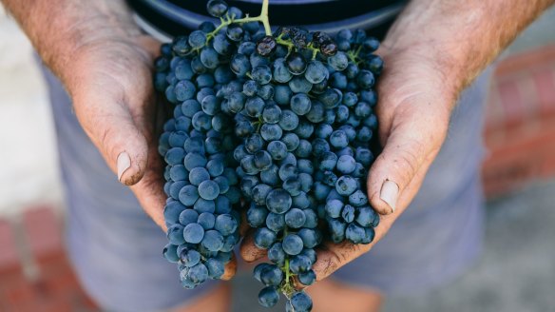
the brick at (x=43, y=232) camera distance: 157.5 cm
